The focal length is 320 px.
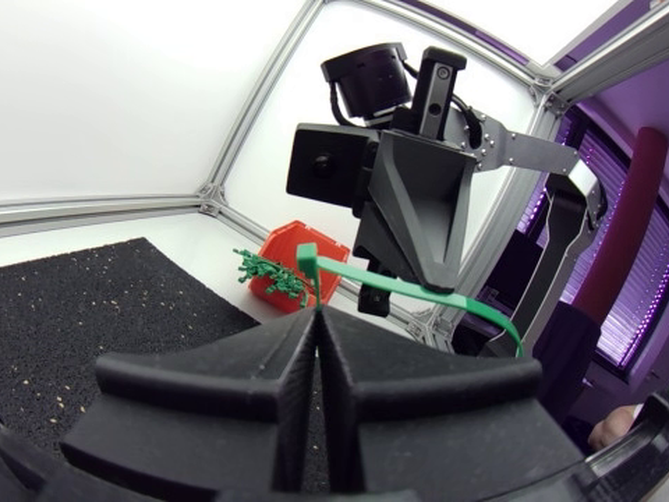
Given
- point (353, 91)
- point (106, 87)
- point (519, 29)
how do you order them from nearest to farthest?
point (353, 91) → point (106, 87) → point (519, 29)

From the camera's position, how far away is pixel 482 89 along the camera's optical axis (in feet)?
2.29

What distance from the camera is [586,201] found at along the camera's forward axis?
0.34m

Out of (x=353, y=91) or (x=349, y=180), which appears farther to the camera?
(x=353, y=91)

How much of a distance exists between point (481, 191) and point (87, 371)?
0.87 m

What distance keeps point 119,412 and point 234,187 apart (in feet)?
2.90

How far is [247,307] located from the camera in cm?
51.4

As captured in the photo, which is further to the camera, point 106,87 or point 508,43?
point 508,43

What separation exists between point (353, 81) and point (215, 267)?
0.46 meters

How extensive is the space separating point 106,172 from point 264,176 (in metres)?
0.44

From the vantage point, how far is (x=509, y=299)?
1.80 meters

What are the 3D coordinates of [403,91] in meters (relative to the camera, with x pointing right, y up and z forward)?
(0.058, 0.129, 0.231)

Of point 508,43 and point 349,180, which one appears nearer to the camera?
point 349,180

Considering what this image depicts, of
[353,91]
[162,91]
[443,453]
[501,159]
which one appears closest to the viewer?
[443,453]

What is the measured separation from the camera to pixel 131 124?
0.46m

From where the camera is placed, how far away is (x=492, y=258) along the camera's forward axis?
29.52 inches

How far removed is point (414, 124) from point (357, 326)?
15.7 cm

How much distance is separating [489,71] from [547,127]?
0.22 m

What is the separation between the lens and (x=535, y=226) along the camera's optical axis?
90.02 inches

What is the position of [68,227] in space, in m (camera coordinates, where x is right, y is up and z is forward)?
(-0.432, 0.028, 0.382)

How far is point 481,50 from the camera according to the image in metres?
0.65

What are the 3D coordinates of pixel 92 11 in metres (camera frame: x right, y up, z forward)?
(-0.330, 0.323, 0.239)

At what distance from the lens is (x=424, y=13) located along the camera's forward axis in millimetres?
647
